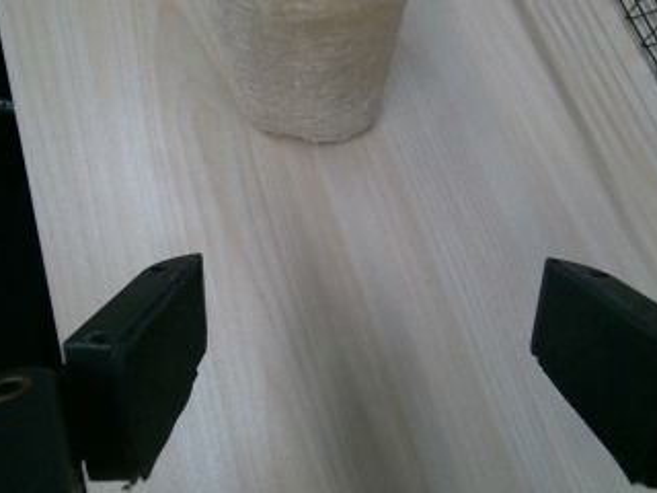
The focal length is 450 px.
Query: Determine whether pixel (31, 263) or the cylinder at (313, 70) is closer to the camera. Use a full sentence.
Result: Between pixel (31, 263) and the cylinder at (313, 70), the one more in the foreground is the cylinder at (313, 70).
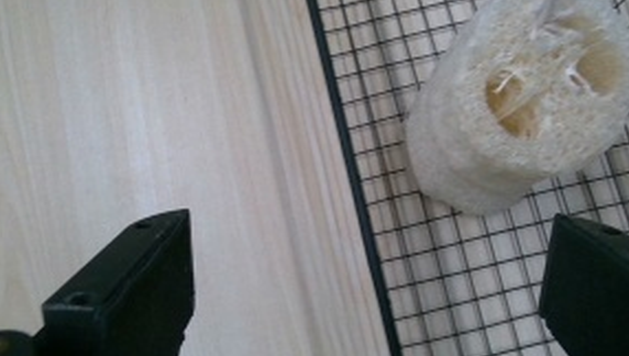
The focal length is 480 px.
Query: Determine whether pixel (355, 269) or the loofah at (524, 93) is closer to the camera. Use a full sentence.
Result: Between pixel (355, 269) and the loofah at (524, 93), the one more in the foreground is the loofah at (524, 93).
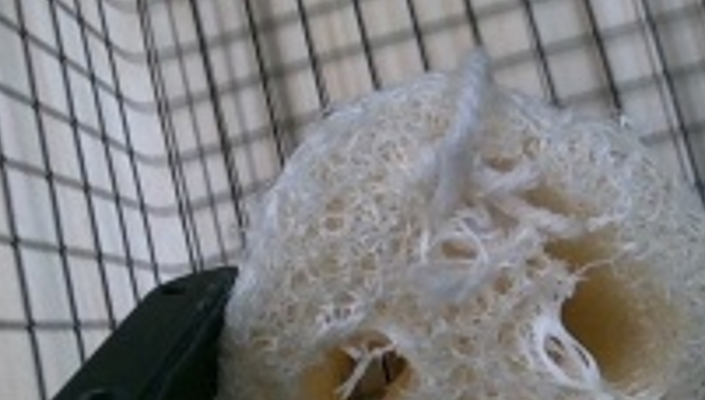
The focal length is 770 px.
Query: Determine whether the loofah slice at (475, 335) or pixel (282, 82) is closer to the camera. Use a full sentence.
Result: Between the loofah slice at (475, 335) and pixel (282, 82), the one more in the foreground is the loofah slice at (475, 335).
